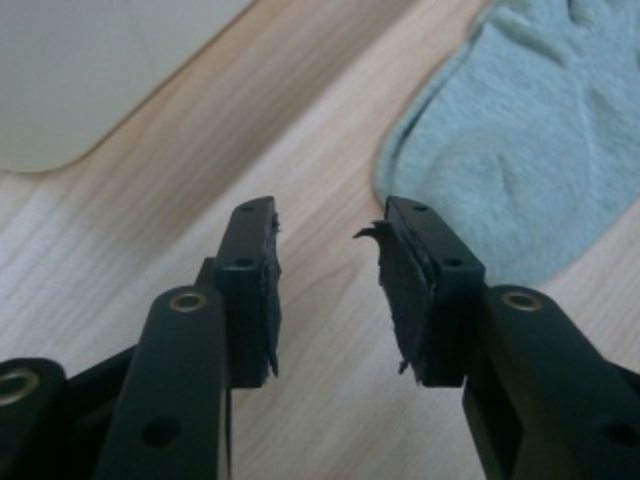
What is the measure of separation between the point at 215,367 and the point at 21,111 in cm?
8.8

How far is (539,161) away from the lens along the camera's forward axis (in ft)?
0.526

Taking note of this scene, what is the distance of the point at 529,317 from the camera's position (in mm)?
73

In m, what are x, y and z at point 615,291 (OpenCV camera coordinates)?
(0.102, 0.018, 0.154)

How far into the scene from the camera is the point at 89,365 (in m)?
0.129

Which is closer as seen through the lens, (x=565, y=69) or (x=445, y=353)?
(x=445, y=353)

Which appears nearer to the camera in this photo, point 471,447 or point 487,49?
point 471,447

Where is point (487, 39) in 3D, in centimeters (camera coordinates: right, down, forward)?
(6.4, -7.7, 16.9)

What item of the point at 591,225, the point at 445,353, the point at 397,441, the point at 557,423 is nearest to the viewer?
the point at 557,423

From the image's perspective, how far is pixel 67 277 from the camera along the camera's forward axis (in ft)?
0.436

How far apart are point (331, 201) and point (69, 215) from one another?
0.086m

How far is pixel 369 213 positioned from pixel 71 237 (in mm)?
98

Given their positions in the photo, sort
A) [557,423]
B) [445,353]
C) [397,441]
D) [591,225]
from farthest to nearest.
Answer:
[591,225], [397,441], [445,353], [557,423]

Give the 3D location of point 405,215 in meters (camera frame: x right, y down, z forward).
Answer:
(0.020, -0.006, 0.102)

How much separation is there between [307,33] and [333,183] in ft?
0.193

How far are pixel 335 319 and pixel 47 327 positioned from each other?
0.090 metres

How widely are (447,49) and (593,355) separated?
0.445 ft

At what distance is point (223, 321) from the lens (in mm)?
70

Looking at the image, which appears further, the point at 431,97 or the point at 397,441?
the point at 431,97

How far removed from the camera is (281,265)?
0.142 meters

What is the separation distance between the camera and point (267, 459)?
0.130 meters

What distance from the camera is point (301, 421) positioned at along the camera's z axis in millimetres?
133

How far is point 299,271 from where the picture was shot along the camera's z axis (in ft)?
0.467
